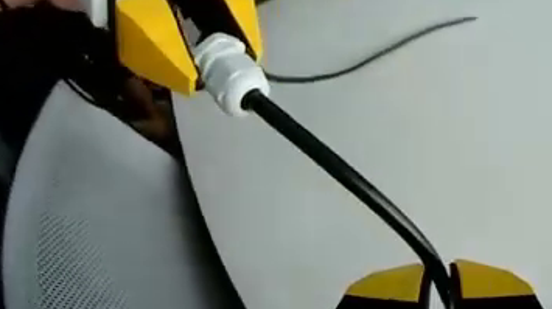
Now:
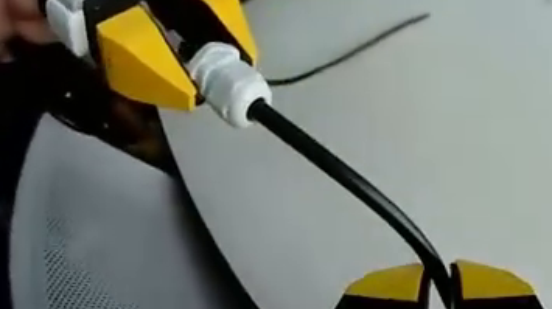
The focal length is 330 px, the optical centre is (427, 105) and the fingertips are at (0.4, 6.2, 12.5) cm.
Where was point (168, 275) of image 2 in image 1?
[160, 256]
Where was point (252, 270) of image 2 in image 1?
[244, 269]
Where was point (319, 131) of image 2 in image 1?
[323, 134]
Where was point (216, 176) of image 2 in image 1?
[219, 166]
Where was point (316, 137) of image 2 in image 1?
[320, 139]
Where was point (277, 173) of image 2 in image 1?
[277, 170]
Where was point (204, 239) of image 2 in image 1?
[199, 227]
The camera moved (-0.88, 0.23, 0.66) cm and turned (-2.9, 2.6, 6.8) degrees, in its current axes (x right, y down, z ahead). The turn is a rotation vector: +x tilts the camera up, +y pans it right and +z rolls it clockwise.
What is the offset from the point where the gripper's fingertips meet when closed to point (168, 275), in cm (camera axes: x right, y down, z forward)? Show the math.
In image 1: (160, 256)
Lens distortion: too large to triangulate
Depth ≈ 18.8 cm
Right of the camera ≈ -22.3 cm
Down from the camera ≈ 14.7 cm
From the fingertips = (right, down, depth) - fingertips = (-22.3, 14.7, 18.8) - (0.4, 6.2, 12.5) = (-22.7, 8.5, 6.3) cm
Between the fingers? no
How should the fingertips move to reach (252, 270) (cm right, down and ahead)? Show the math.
In image 1: (244, 269)
Lens distortion: too large to triangulate
Depth ≈ 21.6 cm
Right of the camera ≈ -14.3 cm
Down from the camera ≈ 13.5 cm
From the fingertips = (right, down, depth) - fingertips = (-14.3, 13.5, 21.6) - (0.4, 6.2, 12.5) = (-14.7, 7.3, 9.1) cm
Between the fingers? no
